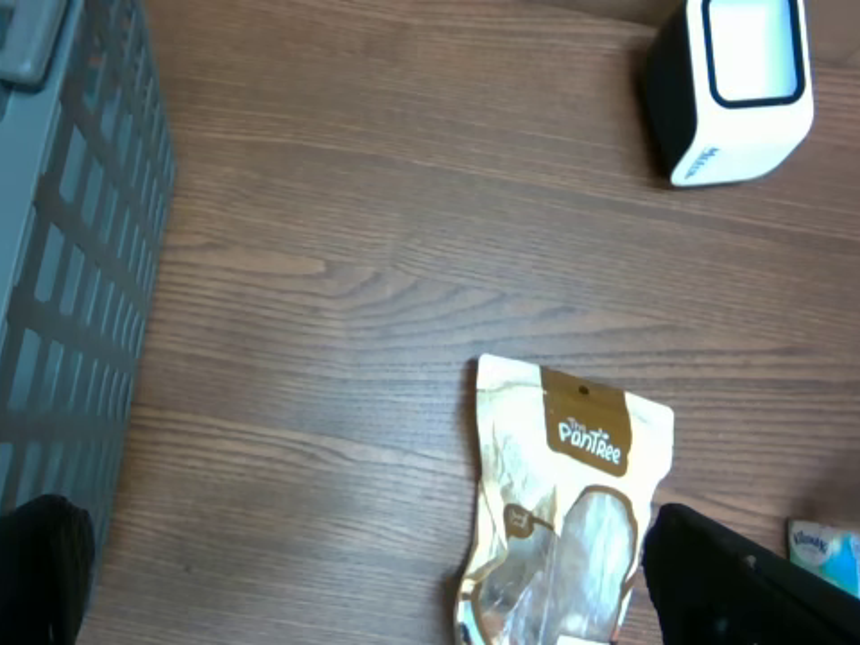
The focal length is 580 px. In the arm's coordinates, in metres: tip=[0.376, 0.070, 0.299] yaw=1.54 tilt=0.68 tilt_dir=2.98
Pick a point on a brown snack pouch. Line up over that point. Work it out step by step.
Brown snack pouch: at (577, 438)
Where the gripper would land: (314, 471)
Gap right in the image ≈ 0.165 m
Gap up in the image ≈ 0.022 m
Image right, in the arm's axes = (cos(yaw), sin(yaw)) = (cos(1.54), sin(1.54)) = (0.031, 1.000)
Image up, in the arm's axes = (-sin(yaw), cos(yaw)) = (-1.000, 0.031)
Move = gap right · image right + gap up · image up = 0.165 · (0.031, 1.000) + 0.022 · (-1.000, 0.031) = (-0.017, 0.166) m
Target = tip + move = (0.376, 0.070) + (-0.017, 0.166) = (0.359, 0.236) m
Length of the move = √((-0.017)² + 0.166²) = 0.167 m
Already lined up (within 0.02 m)? 0.167 ≥ 0.02, so no
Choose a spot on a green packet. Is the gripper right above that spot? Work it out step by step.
Green packet: at (832, 552)
Where the gripper would land: (314, 471)
Gap right in the image ≈ 0.335 m
Gap up in the image ≈ -0.050 m
Image right, in the arm's axes = (cos(yaw), sin(yaw)) = (cos(1.54), sin(1.54)) = (0.031, 1.000)
Image up, in the arm's axes = (-sin(yaw), cos(yaw)) = (-1.000, 0.031)
Move = gap right · image right + gap up · image up = 0.335 · (0.031, 1.000) + (-0.050) · (-1.000, 0.031) = (0.060, 0.333) m
Target = tip + move = (0.376, 0.070) + (0.060, 0.333) = (0.436, 0.403) m
Length of the move = √(0.060² + 0.333²) = 0.338 m
Lined up (within 0.02 m)? 0.338 ≥ 0.02, so no
